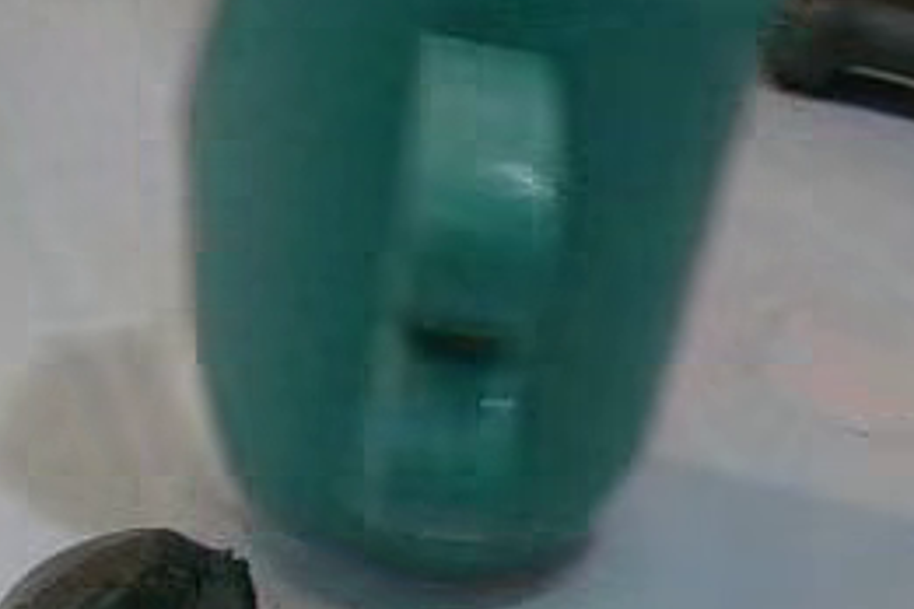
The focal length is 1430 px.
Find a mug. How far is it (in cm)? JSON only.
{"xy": [485, 61], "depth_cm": 15.8}
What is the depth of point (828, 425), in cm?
29.4
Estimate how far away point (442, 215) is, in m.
0.150
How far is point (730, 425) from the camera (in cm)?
28.4
